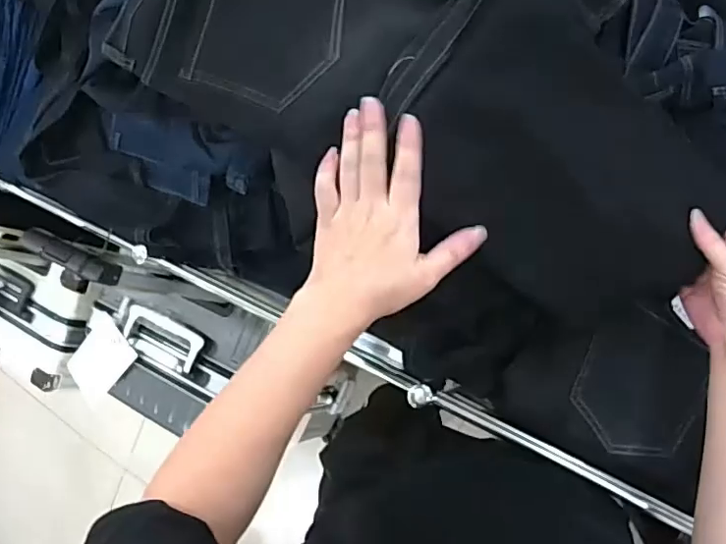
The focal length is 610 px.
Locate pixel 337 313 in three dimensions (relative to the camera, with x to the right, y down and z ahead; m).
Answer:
(-0.019, 0.031, 0.447)

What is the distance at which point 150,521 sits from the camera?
14.20 inches

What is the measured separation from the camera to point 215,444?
406 millimetres

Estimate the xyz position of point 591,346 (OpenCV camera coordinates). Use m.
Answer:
(0.243, 0.074, 0.608)

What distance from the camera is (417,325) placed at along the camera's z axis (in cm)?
67.0

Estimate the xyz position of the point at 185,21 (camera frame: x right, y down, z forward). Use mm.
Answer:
(-168, -254, 548)

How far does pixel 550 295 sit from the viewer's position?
0.592 m

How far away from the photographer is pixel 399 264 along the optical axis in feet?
1.545

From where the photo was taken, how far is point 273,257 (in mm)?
759

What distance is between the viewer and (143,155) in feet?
2.491

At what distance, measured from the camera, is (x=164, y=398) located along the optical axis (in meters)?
0.975

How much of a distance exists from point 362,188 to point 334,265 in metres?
0.067

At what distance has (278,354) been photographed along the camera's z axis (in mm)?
433
